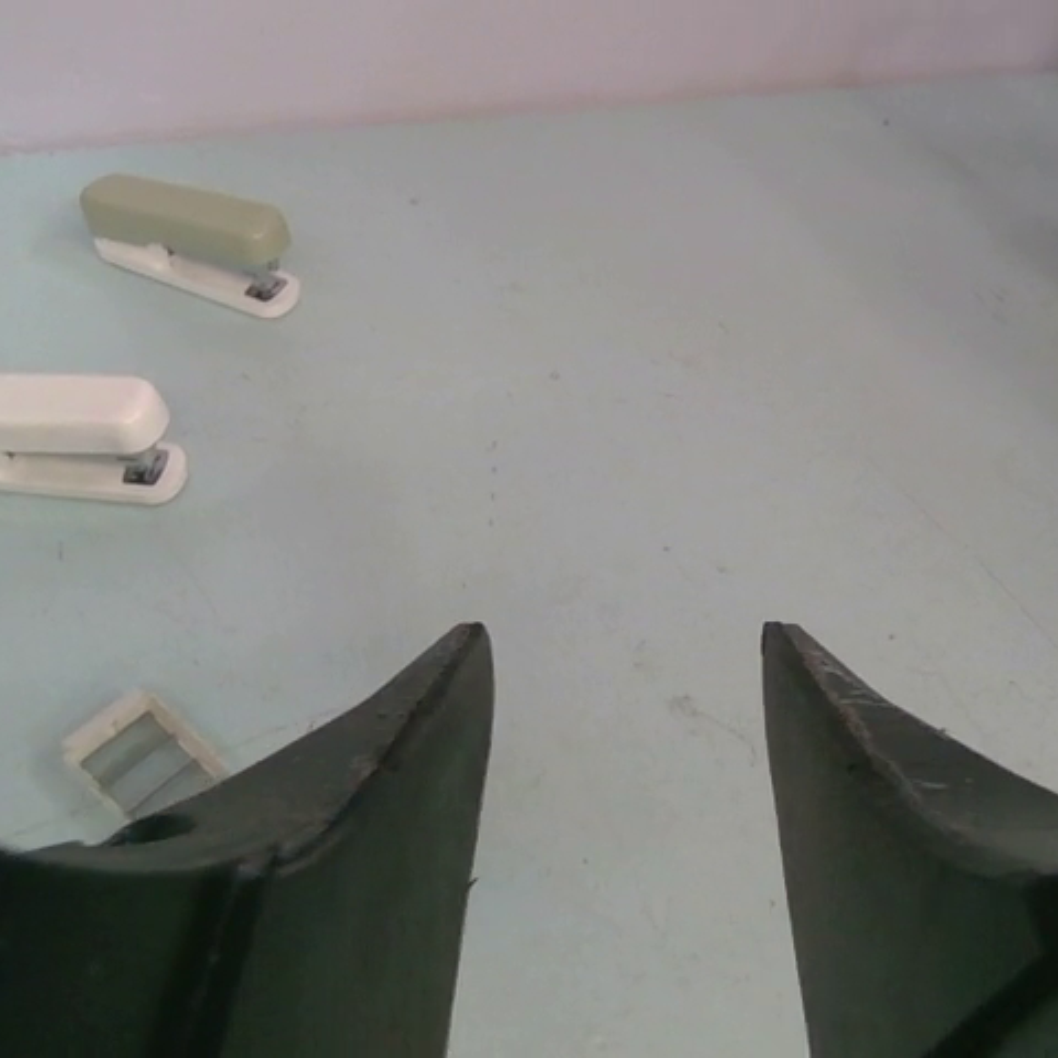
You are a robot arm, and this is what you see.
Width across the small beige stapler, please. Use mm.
50 millimetres wide.
